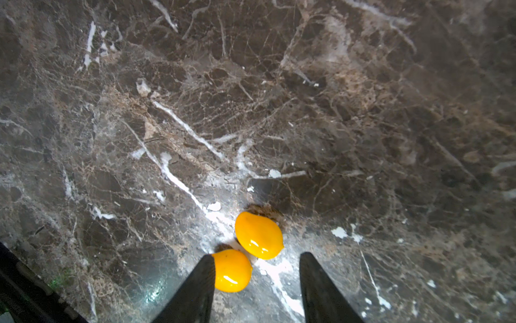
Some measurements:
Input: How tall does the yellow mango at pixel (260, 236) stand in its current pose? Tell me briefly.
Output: It stands 2.0 centimetres high.
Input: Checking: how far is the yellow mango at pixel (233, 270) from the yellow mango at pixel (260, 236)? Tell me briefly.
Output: That's roughly 3.3 centimetres.
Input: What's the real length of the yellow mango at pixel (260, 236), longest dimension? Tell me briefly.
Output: Best guess, 3.8 centimetres.
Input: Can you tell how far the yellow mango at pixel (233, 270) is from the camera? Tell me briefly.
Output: That's 13.5 centimetres.
